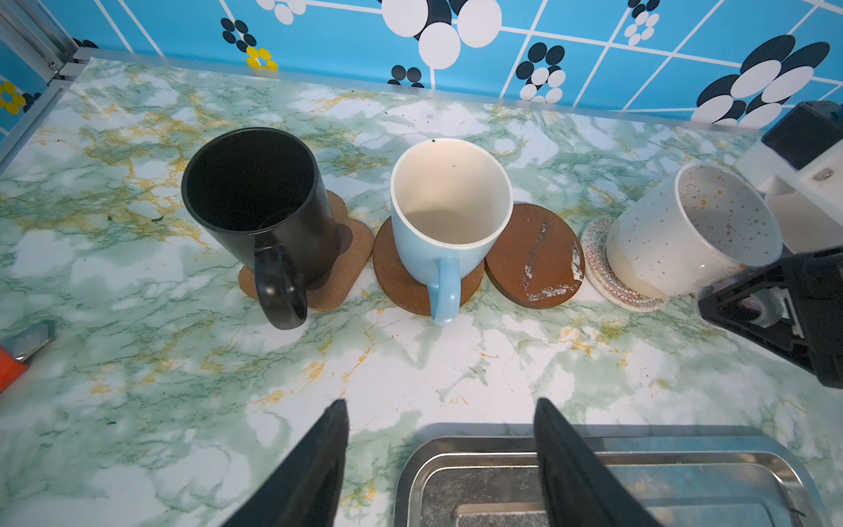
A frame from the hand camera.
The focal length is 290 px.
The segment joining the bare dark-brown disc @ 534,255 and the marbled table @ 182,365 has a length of three hundred seventeen millimetres.
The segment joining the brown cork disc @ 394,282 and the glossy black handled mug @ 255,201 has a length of one hundred thirty-three millimetres.
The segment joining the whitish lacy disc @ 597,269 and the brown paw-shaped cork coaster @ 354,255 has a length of two hundred fifty millimetres.
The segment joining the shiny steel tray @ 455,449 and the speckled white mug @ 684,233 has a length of two hundred thirty millimetres.
